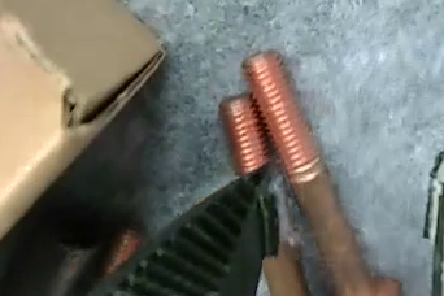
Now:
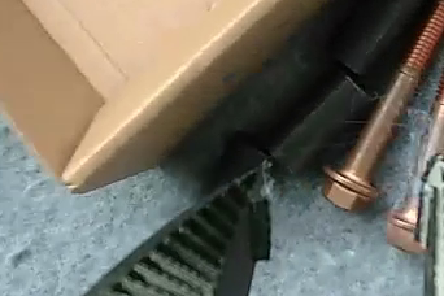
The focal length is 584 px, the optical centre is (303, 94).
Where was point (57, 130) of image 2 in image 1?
out of view
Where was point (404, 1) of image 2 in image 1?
[76, 263]
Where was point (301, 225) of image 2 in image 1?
out of view
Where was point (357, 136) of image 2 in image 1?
out of view
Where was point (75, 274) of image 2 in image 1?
out of view
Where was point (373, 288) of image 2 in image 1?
out of view
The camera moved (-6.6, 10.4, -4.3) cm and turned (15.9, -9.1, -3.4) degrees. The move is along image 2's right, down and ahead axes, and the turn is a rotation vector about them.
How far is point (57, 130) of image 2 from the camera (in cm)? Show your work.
In image 1: out of view, so can't triangulate
Depth by eye: about 16.8 cm
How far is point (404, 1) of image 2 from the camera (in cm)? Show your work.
In image 1: (76, 263)
Lens distortion: small
Without the rotation = (76, 263) rotated by (-15.9, 9.1, 3.4) degrees = (142, 432)
Disparity in y = 432 - 1 = 431 px
Pixels from centre = 432 - 94 = 338 px
Depth = (focal length * move down - pixels from centre * move ahead) / disparity = (584 * 10.4 - 338 * (-4.3)) / 431 = (6073.6 - (-1453.4)) / 431 = 7527 / 431 = 17.5 cm
